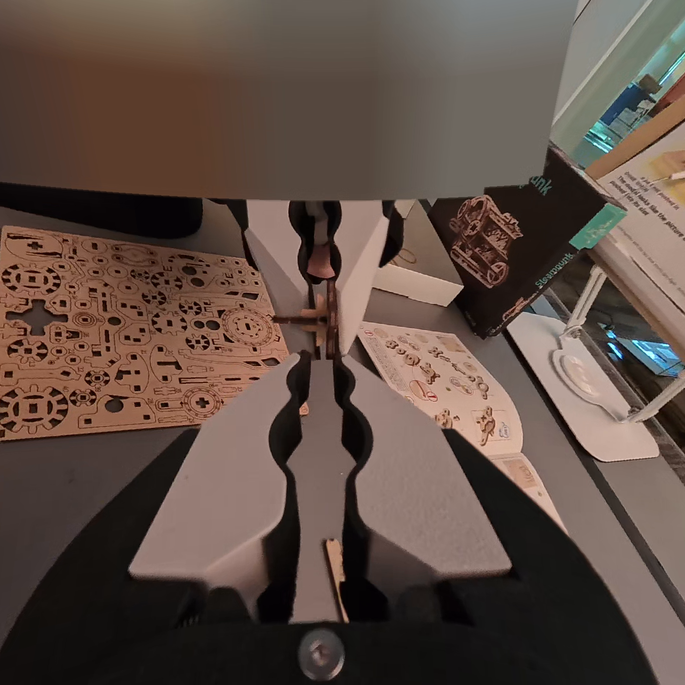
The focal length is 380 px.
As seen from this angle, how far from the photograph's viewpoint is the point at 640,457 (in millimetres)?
450

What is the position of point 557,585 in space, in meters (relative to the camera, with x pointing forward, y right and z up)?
(0.059, 0.034, -0.039)

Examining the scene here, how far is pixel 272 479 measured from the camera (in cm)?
7.7

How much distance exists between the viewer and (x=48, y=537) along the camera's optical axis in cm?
16.1

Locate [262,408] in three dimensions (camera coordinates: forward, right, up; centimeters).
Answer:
(10.0, -2.2, -1.8)

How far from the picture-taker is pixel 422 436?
92mm

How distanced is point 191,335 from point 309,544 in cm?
16.3

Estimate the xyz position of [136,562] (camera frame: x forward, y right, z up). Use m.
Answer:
(0.060, -0.035, -0.037)

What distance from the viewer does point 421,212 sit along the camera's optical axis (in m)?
0.55

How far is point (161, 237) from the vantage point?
330 mm

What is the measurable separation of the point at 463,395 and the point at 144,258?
288mm

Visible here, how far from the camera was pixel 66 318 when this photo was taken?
23.8cm

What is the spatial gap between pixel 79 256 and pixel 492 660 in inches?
12.74

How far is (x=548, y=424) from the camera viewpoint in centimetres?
41.2

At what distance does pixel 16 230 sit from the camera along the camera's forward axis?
264 mm
